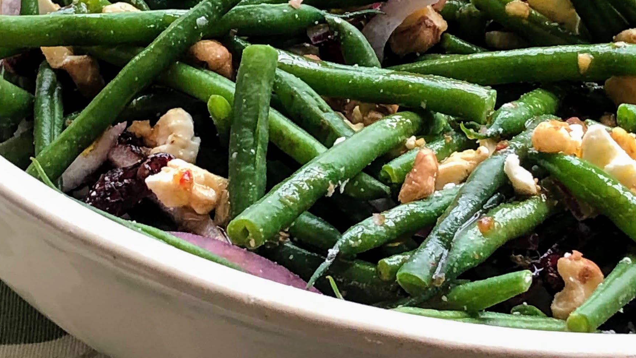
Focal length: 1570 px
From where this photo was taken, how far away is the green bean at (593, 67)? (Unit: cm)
35.4
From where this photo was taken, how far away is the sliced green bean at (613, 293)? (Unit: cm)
30.5
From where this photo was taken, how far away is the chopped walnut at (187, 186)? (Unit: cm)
32.3
